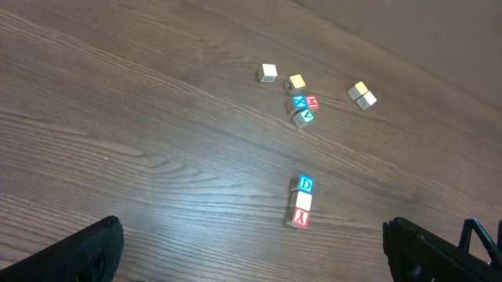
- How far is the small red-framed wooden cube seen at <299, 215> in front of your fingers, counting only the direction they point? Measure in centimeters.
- In the pointing direction, the distance still to close between the jaws and the small red-framed wooden cube seen at <299, 215> is 28.8cm.
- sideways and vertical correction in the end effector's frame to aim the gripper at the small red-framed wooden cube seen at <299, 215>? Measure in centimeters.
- In the gripper's own frame, pointing the fingers straight at the small red-framed wooden cube seen at <299, 215> calls for a shift of 8.6cm right and 25.4cm down.
